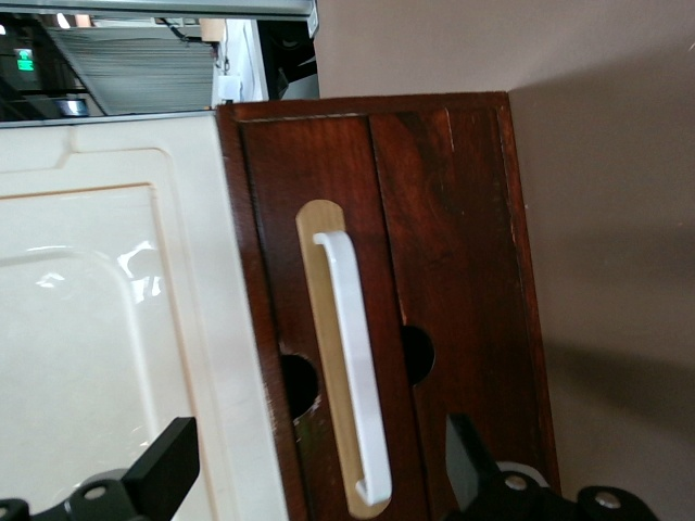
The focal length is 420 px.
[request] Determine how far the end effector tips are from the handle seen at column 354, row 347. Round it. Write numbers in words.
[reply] Seven centimetres
